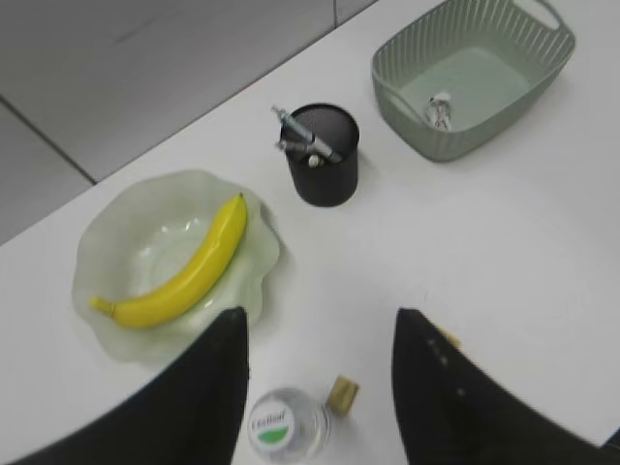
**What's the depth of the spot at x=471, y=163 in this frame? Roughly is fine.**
Roughly 22 inches.

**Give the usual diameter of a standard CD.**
About 12 centimetres

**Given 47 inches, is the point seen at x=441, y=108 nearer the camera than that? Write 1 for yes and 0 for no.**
1

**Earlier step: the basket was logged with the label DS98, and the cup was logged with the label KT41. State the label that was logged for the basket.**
The basket was logged with the label DS98.

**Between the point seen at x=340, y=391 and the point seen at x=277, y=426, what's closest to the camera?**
That's the point seen at x=277, y=426.

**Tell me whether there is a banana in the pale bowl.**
Yes, there is a banana in the pale bowl.

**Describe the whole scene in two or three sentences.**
A white tabletop is seen from above, with a pale scalloped bowl holding a yellow banana, a black cup with thin items in it and a grey-green basket with a small object inside. Nearer the camera are a round, white-topped object with green markings and a small tan block. Two dark gripper fingers reach in from the bottom edge, with another small yellowish piece partly hidden by the right one.

